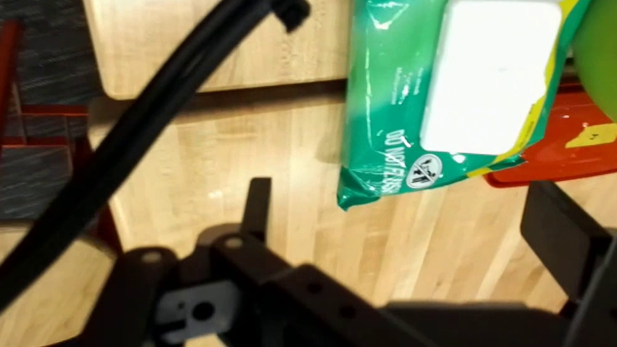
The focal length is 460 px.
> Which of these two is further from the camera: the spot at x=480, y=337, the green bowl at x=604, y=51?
The green bowl at x=604, y=51, it's more distant.
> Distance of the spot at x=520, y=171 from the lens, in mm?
Depth: 438 mm.
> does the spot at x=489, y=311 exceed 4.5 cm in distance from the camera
yes
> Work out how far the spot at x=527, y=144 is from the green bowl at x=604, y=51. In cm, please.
Straight line: 8.7 cm.
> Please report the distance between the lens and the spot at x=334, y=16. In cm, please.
Estimated at 28.2 cm.
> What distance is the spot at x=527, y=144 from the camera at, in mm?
That's 345 mm.
